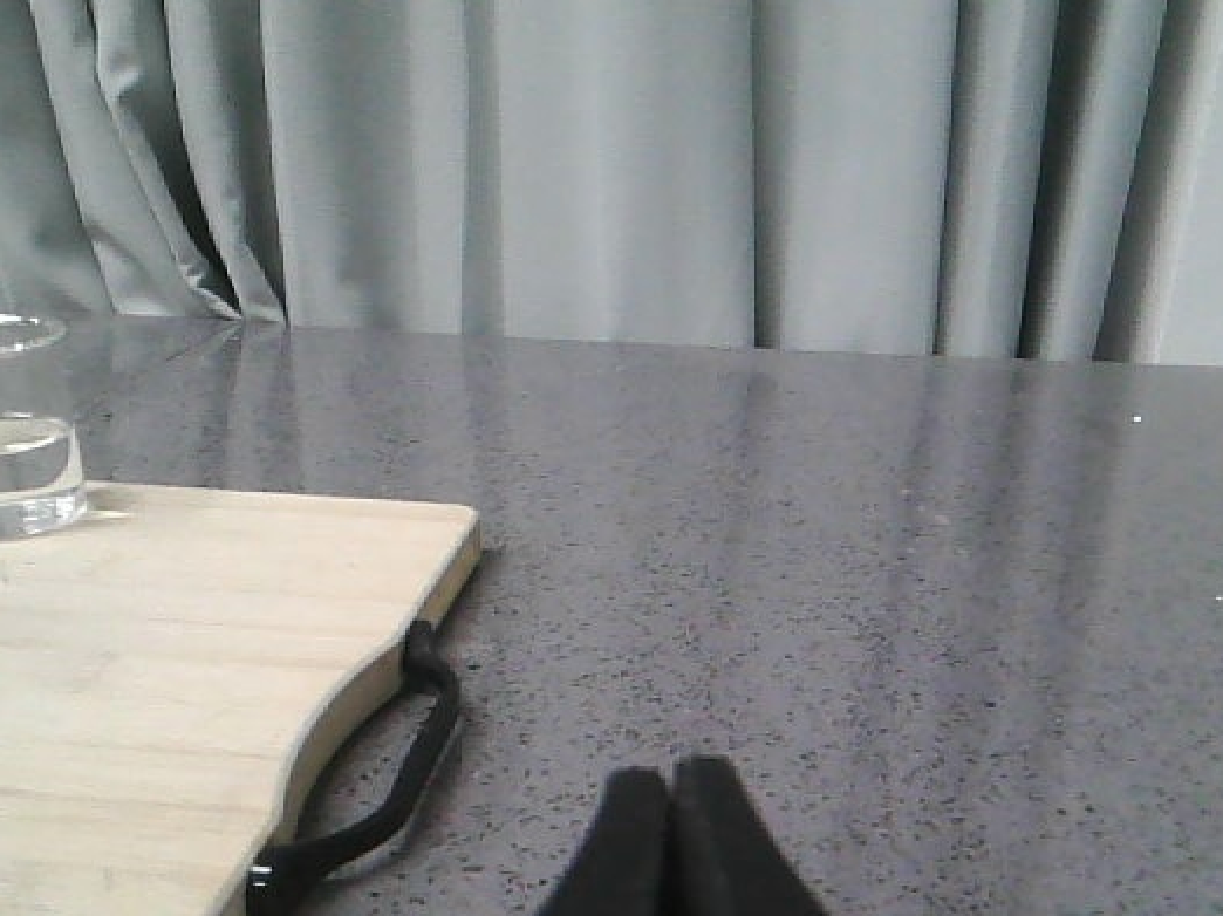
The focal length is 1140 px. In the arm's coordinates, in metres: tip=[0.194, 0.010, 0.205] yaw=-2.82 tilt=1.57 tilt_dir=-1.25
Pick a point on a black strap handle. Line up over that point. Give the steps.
Black strap handle: pixel (284, 875)
Going straight down, the gripper lands: below the picture
Offset right in the picture ~ -0.079 m
Offset up in the picture ~ 0.093 m
Picture right, in the arm's axes = (cos(yaw), sin(yaw)) = (cos(-2.82), sin(-2.82)) = (-0.949, -0.316)
Picture up, in the arm's axes = (-sin(yaw), cos(yaw)) = (0.316, -0.949)
Move = offset right * picture right + offset up * picture up = -0.079 * (-0.949, -0.316) + 0.093 * (0.316, -0.949) = (0.104, -0.063) m
Goal = tip + move = (0.194, 0.010) + (0.104, -0.063) = (0.298, -0.053) m
Distance to move = sqrt(0.104**2 + (-0.063)**2) = 0.122 m
Lined up already (within 0.02 m)? 0.122 >= 0.02, so no
